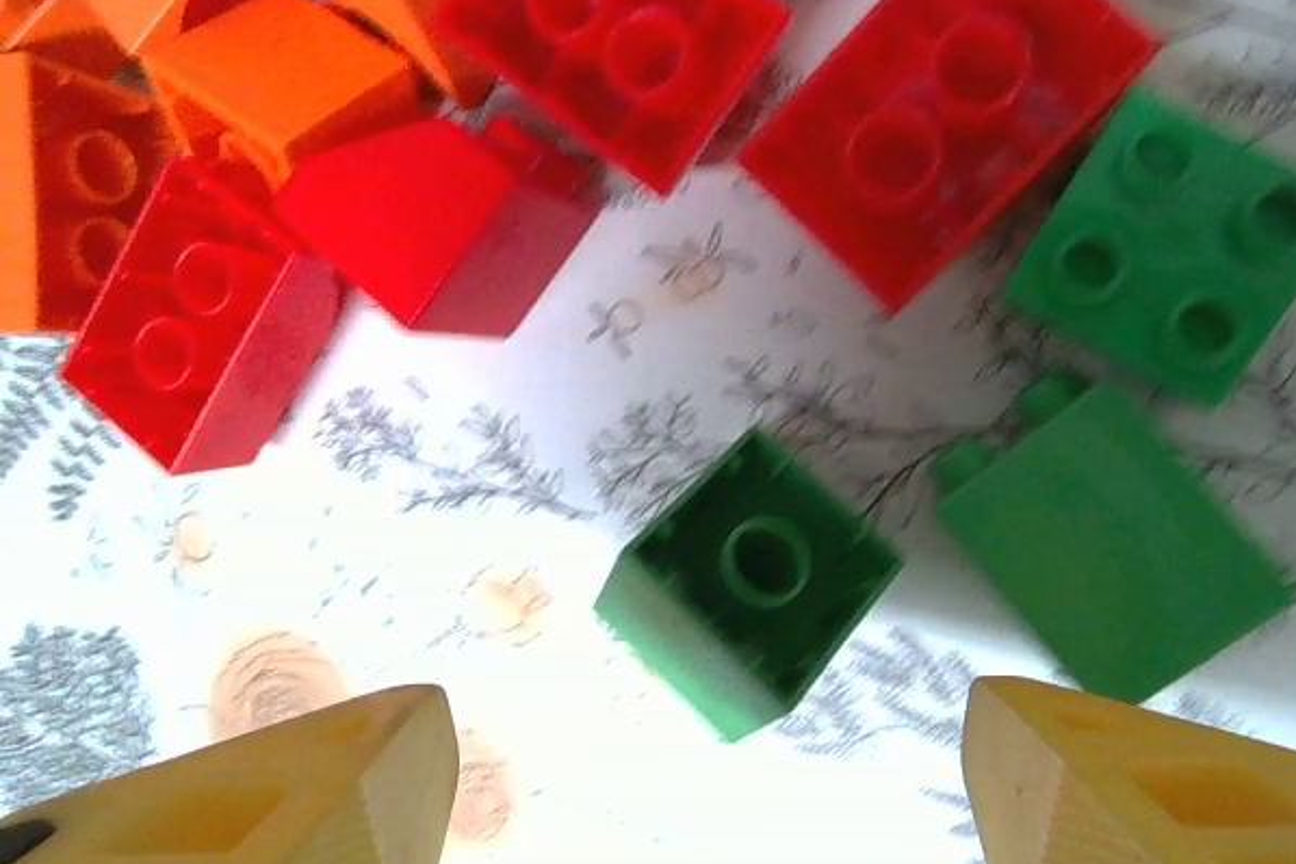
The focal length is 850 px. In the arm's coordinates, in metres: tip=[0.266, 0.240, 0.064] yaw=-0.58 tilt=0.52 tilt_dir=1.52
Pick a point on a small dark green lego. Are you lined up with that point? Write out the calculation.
Small dark green lego: pixel (753, 577)
Going straight down, the gripper lands at: (753, 661)
Offset right in the image ≈ -0.002 m
Offset up in the image ≈ 0.008 m
Image right, in the arm's axes = (cos(yaw), sin(yaw)) = (cos(-0.58), sin(-0.58)) = (0.836, -0.548)
Image up, in the arm's axes = (-sin(yaw), cos(yaw)) = (0.548, 0.836)
Move = offset right * image right + offset up * image up = -0.002 * (0.836, -0.548) + 0.008 * (0.548, 0.836) = (0.003, 0.008) m
Goal = tip + move = (0.266, 0.240) + (0.003, 0.008) = (0.269, 0.248) m
Length of the move = sqrt(0.003^2 + 0.008^2) = 0.009 m
Lined up (within 0.02 m)? 0.009 < 0.02, so yes
